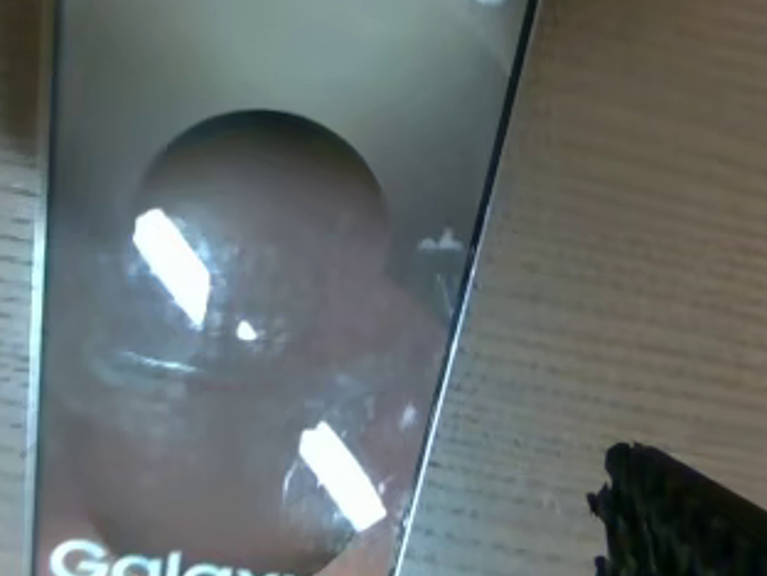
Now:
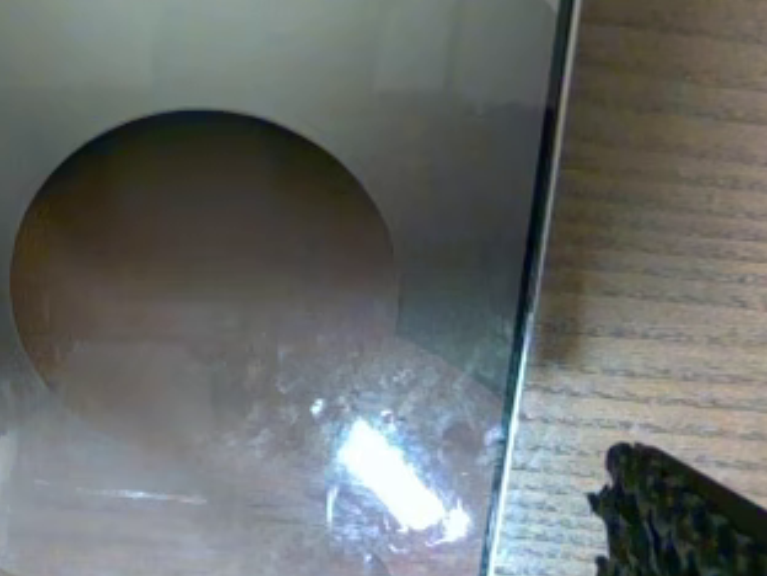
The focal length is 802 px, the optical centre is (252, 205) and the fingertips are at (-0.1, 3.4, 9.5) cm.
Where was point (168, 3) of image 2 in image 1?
[266, 42]
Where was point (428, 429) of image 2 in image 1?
[397, 346]
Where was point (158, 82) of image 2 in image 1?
[252, 91]
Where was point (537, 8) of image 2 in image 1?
[497, 73]
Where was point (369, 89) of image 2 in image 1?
[386, 112]
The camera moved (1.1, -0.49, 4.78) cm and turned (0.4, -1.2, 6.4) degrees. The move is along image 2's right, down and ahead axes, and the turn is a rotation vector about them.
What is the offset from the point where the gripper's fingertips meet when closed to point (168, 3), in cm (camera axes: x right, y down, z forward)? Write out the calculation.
Same point in image 1: (266, 42)
Lens distortion: small
With the camera's turn undone = (266, 42) rotated by (-0.4, 1.2, -6.4) degrees = (265, 46)
Shift in x = 265 - 168 = 97 px
Pixels from centre = 265 - 252 = 13 px
Depth = (focal length * move right - pixels from centre * move ahead) / shift = (802 * 1.1 - 13 * 4.78) / 97 = (882.2 - 62.14) / 97 = 820.06 / 97 = 8.5 cm
Right of the camera = (x - centre x) * depth / focal length = (168 - 252) * 8.5 / 802 = -0.9 cm
Down from the camera = (y - centre y) * depth / focal length = (3 - 205) * 8.5 / 802 = -2.1 cm
Offset = (right, down, depth) - fingertips = (-0.9, -2.1, 8.5) - (-0.1, 3.4, 9.5) = (-0.8, -5.5, -1.0) cm
Is that point where the fingertips would close? no
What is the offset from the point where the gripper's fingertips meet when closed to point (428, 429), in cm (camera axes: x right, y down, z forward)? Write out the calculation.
Same point in image 1: (397, 346)
Lens distortion: small
With the camera's turn undone = (397, 346) rotated by (-0.4, 1.2, -6.4) degrees = (430, 334)
Shift in y = 334 - 429 = -95 px
Pixels from centre = 334 - 205 = 129 px
Depth = (focal length * move down - pixels from centre * move ahead) / shift = (802 * (-0.49) - 129 * 4.78) / (-95) = (-392.98 - 616.62) / (-95) = -1009.6 / (-95) = 10.6 cm
Right of the camera = (x - centre x) * depth / focal length = (428 - 252) * 10.6 / 802 = 2.3 cm
Down from the camera = (y - centre y) * depth / focal length = (429 - 205) * 10.6 / 802 = 3.0 cm
Offset = (right, down, depth) - fingertips = (2.3, 3.0, 10.6) - (-0.1, 3.4, 9.5) = (2.4, -0.4, 1.1) cm
Is that point where the fingertips would close? maybe
